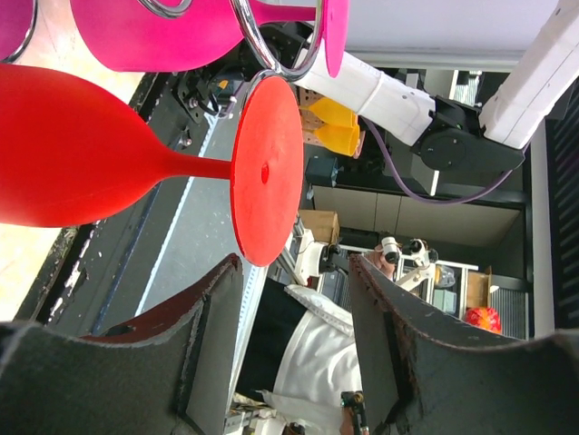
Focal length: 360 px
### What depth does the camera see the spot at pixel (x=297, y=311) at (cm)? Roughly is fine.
About 108 cm.

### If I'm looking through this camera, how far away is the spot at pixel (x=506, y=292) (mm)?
About 3697 mm.

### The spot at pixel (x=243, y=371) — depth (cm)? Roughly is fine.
About 105 cm.

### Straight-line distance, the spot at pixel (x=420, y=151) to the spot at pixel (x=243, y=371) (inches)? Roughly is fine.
About 34 in.

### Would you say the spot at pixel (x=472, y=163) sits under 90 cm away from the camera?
Yes.

